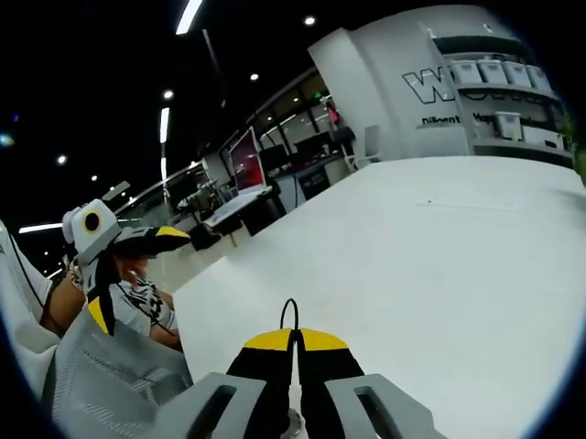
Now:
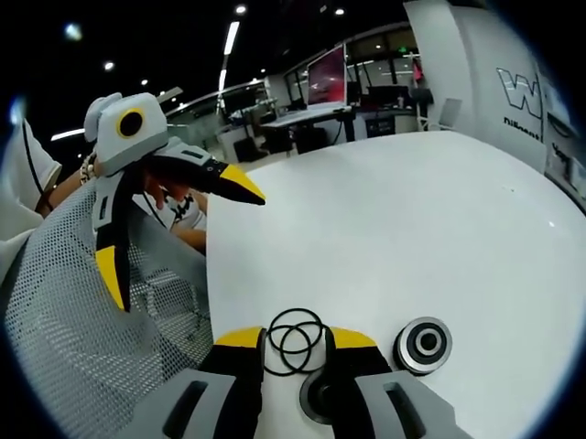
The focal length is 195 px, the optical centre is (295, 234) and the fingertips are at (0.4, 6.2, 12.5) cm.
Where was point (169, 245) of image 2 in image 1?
[155, 348]
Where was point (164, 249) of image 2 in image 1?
[152, 351]
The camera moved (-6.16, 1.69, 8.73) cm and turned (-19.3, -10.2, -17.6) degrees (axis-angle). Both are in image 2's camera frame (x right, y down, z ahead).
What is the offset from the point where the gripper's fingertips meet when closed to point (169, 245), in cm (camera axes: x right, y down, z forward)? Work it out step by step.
In image 1: (155, 348)
Lens distortion: too large to triangulate
Estimated depth: about 20.4 cm
Right of the camera: about -15.6 cm
Down from the camera: about 1.4 cm
Offset = (right, down, depth) - fingertips = (-15.6, 1.4, 20.4) - (0.4, 6.2, 12.5) = (-16.0, -4.8, 7.9) cm
Between the fingers? no
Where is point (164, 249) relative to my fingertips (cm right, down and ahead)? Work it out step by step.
In image 1: (152, 351)
Lens distortion: too large to triangulate
Estimated depth: about 19.5 cm
Right of the camera: about -15.8 cm
Down from the camera: about 1.8 cm
Offset = (right, down, depth) - fingertips = (-15.8, 1.8, 19.5) - (0.4, 6.2, 12.5) = (-16.2, -4.4, 7.0) cm
Between the fingers? no
